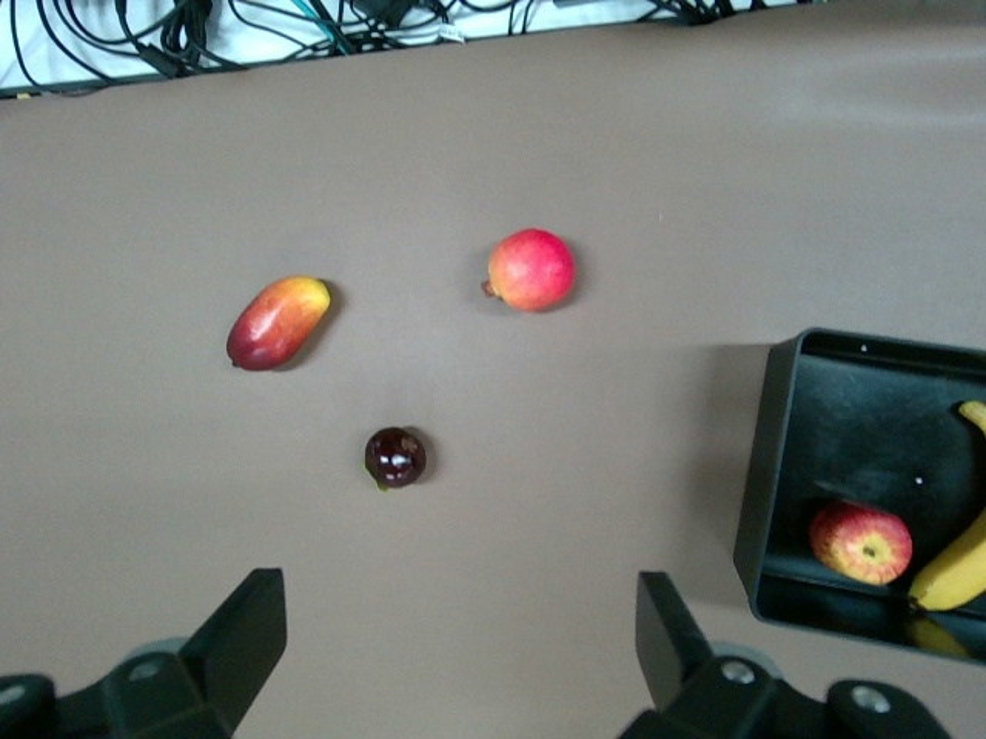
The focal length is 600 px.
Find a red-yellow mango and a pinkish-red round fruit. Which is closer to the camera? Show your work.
Red-yellow mango: at (278, 321), depth: about 58.3 cm
Pinkish-red round fruit: at (532, 268), depth: about 52.8 cm
Compare the depths: 52.8 < 58.3
Answer: pinkish-red round fruit
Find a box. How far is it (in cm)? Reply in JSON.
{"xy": [766, 464], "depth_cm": 51.1}
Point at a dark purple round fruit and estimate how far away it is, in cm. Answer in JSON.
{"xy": [393, 456], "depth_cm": 57.2}
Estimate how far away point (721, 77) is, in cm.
57.0
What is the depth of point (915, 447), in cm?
55.2
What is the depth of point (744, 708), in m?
0.095
